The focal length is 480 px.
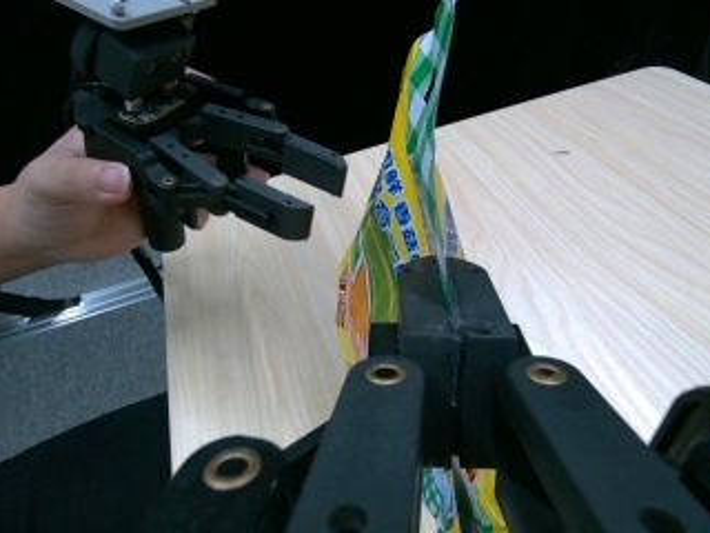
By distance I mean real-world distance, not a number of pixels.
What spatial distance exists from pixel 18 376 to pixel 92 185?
3.932 feet

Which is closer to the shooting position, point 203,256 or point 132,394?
point 203,256

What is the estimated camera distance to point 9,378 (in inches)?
47.54

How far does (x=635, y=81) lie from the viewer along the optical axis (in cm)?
53.0

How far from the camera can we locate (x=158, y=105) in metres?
0.264

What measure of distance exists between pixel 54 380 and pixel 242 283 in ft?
3.380

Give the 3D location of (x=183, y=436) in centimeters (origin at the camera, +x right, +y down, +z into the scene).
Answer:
(-10.3, 10.3, 30.1)

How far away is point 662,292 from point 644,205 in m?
0.097

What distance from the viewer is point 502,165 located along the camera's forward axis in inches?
17.70

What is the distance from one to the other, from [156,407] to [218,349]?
0.405 ft

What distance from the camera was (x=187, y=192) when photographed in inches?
9.50

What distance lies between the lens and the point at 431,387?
0.080m

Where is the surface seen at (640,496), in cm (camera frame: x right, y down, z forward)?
(2.9, 2.4, 4.7)

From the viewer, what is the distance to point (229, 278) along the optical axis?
0.398m

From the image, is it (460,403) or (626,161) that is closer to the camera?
(460,403)

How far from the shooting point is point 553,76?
142.3cm

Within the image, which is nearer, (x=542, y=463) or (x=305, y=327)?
(x=542, y=463)

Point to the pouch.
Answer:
(400, 238)
